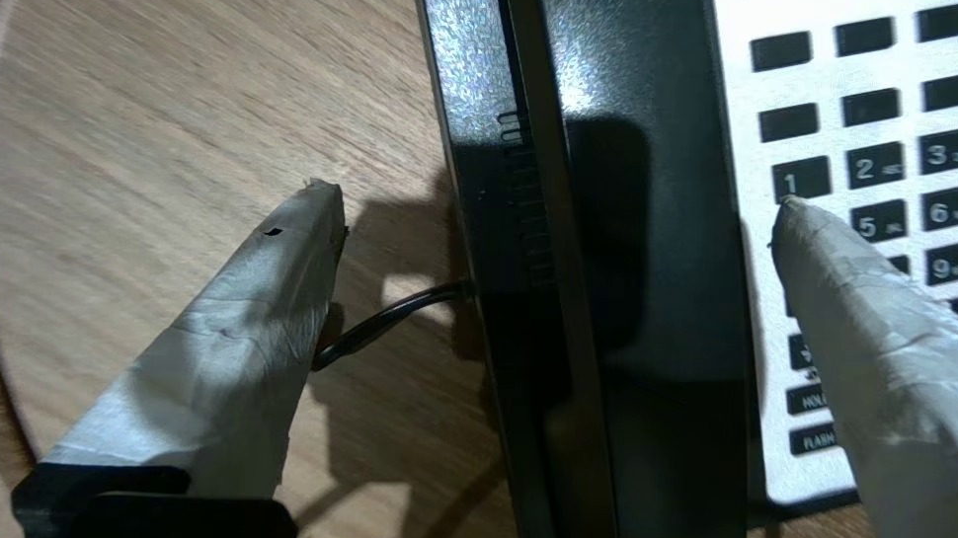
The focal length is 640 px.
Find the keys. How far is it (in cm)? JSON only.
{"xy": [893, 164], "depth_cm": 15.8}
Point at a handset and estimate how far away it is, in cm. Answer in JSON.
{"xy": [616, 174], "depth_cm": 13.4}
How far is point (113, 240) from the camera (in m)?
0.191
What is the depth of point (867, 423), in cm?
10.4
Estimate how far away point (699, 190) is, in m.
0.140
